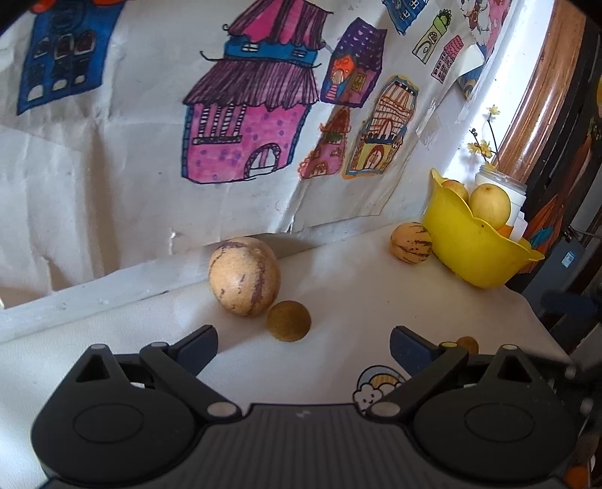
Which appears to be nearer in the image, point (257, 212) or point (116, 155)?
point (116, 155)

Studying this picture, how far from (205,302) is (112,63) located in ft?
0.47

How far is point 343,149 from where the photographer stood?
195mm

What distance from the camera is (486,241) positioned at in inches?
11.13

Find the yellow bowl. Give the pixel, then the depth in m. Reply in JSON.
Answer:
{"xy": [467, 245], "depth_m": 0.306}

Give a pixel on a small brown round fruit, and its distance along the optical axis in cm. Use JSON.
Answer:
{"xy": [288, 320], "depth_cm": 16.6}

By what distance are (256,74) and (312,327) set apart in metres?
0.16

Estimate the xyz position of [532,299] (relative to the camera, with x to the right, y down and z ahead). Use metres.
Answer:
(1.402, 0.231, 1.294)

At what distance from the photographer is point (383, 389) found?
0.17m

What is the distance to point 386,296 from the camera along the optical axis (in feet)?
0.85

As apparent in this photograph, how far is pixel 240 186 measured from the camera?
0.504 feet

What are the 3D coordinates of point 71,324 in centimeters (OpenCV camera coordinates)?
(-13.1, 3.5, 11.3)

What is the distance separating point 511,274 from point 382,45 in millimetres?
330

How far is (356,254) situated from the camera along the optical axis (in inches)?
11.56

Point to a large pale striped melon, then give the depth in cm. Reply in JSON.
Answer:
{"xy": [243, 275], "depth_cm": 15.8}

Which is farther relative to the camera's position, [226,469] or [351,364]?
[351,364]

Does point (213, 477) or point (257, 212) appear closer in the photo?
point (213, 477)

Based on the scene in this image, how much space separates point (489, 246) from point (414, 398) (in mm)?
300

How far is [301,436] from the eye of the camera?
0.05 metres

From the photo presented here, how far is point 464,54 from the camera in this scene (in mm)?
203
